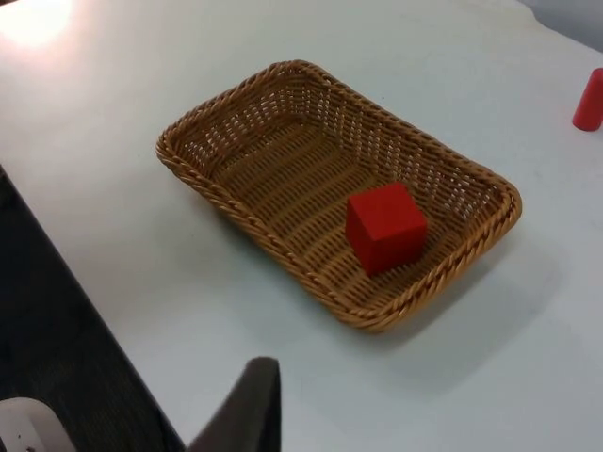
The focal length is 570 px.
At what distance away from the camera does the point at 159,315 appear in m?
0.47

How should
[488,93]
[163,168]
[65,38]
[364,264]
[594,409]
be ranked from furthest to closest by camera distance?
[65,38], [488,93], [163,168], [364,264], [594,409]

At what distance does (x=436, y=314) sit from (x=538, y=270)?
0.10 m

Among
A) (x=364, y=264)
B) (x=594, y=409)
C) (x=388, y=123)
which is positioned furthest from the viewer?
(x=388, y=123)

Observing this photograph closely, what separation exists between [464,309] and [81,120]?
1.501 ft

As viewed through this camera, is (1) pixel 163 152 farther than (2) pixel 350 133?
No

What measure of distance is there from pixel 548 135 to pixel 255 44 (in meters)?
0.38

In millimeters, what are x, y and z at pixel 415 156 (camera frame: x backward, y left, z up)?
(-519, -104, 78)

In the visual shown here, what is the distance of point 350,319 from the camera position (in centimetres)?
40.1

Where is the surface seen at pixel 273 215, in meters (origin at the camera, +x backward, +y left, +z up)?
(-0.526, 0.025, 0.025)

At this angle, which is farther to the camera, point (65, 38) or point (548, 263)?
point (65, 38)

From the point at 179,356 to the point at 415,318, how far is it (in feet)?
0.62

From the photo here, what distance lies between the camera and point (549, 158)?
59.1cm

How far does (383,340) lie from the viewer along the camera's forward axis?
449mm

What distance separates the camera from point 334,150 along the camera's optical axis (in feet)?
1.92

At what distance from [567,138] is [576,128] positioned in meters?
0.02

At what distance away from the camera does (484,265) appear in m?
0.50

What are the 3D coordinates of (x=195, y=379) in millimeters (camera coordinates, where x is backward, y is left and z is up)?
(-430, 78, -102)

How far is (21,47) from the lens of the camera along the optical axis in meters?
0.75

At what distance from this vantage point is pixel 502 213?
452mm

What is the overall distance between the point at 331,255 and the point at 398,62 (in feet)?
1.11

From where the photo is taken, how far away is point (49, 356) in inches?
51.97

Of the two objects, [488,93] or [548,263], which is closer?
[548,263]
